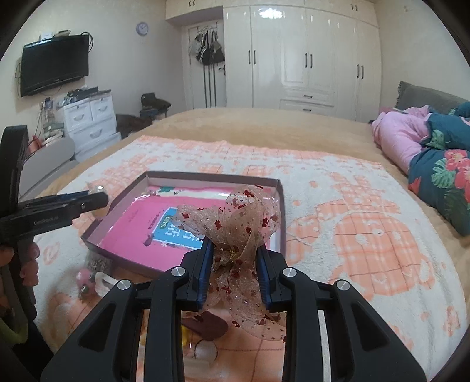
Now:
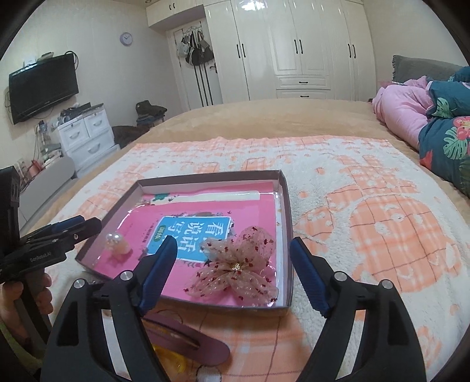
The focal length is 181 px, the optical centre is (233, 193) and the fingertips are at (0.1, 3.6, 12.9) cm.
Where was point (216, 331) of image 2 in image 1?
[215, 310]
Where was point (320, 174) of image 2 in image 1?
[312, 187]
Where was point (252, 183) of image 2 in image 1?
[251, 187]
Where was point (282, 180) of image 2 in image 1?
[279, 188]
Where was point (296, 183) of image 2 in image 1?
[291, 192]
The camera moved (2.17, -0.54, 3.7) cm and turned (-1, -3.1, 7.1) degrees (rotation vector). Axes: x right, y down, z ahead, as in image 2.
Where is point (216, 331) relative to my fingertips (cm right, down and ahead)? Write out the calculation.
In image 1: (215, 310)
Lens distortion: too large to triangulate
Estimated depth ≈ 14.0 cm
Right of the camera ≈ -1.7 cm
Down from the camera ≈ 13.7 cm
From the fingertips = (right, down, depth) − fingertips = (-1.7, 13.7, 14.0) − (0.1, 3.6, 12.9) = (-1.8, 10.1, 1.1) cm
Would the fingertips close on that exact spot? no
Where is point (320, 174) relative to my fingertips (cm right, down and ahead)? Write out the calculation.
In image 1: (312, 187)
Lens distortion: small
With the camera's turn undone = (312, 187) rotated by (1, 3.1, -7.1) degrees = (322, 173)
Parallax in x = 322 − 320 = 2 px, too small to triangulate
Estimated depth ≈ 32.2 cm
Right of the camera ≈ 16.9 cm
Down from the camera ≈ -3.5 cm
From the fingertips = (right, down, depth) − fingertips = (16.9, -3.5, 32.2) − (0.1, 3.6, 12.9) = (16.8, -7.1, 19.3) cm
Would the fingertips close on that exact spot? no
